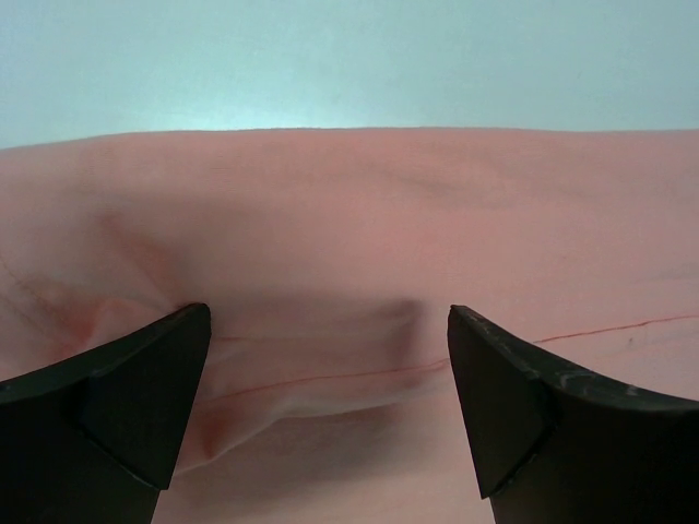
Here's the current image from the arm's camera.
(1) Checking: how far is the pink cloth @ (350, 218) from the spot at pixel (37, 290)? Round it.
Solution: 10 cm
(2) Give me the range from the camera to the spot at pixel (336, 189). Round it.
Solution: 16 cm
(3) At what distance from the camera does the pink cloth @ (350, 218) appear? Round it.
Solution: 16 cm
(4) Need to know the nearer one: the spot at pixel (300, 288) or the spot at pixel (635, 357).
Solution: the spot at pixel (300, 288)
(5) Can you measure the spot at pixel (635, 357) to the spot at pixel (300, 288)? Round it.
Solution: 17 cm
